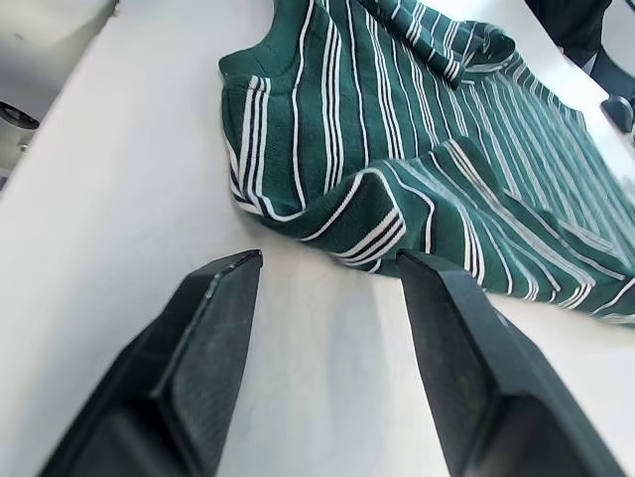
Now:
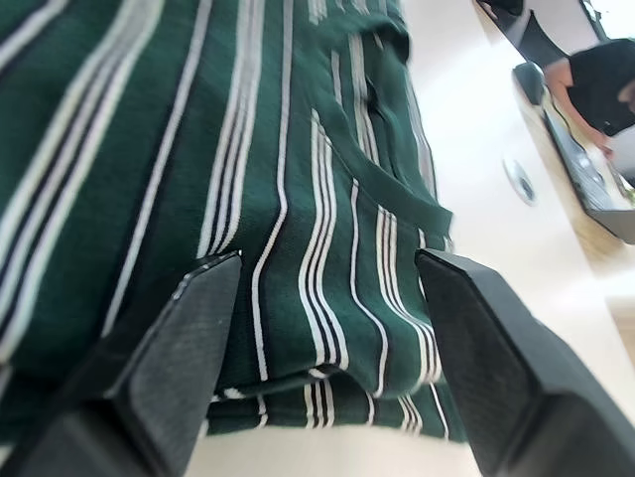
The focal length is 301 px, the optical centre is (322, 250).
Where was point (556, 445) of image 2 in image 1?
on the gripper
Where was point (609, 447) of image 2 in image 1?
on the gripper
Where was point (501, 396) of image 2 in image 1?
on the gripper
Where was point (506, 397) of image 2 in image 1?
on the gripper
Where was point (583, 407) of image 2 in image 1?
on the gripper
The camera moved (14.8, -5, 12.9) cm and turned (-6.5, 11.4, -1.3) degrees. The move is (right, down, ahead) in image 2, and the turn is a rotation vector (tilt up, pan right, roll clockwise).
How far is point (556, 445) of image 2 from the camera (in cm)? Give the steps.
Match in image 1: it moves with the camera, so can't triangulate
Depth by eye ≈ 5.2 cm
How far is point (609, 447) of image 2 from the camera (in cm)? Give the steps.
Match in image 1: it moves with the camera, so can't triangulate
Depth by eye ≈ 4.3 cm
